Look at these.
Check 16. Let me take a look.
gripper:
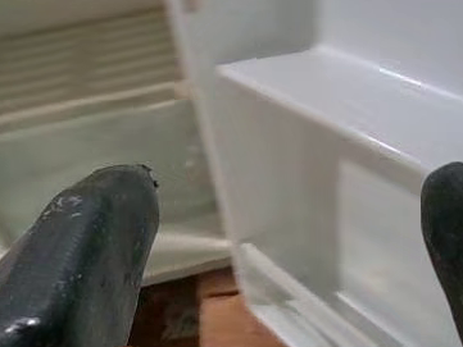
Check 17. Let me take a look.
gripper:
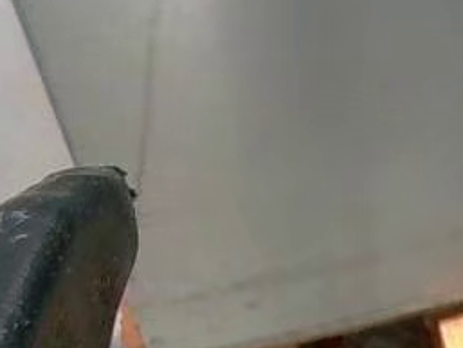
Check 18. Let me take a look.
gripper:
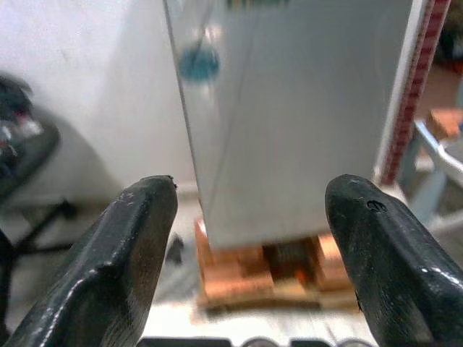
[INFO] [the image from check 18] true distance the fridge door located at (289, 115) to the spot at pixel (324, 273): 48.0 cm.
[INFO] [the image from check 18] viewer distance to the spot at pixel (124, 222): 6.6 cm.
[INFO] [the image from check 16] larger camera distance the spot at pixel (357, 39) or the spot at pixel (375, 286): The spot at pixel (375, 286).
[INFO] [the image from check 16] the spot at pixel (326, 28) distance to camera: 42.0 cm.
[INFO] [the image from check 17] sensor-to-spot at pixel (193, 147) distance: 62.7 cm.
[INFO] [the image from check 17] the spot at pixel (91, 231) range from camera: 8.4 cm.
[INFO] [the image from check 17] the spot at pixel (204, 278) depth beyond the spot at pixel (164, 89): 12.7 cm.
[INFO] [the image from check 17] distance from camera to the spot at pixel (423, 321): 83.8 cm.
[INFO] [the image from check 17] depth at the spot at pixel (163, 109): 60.2 cm.
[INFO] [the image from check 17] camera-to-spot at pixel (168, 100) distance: 59.8 cm.
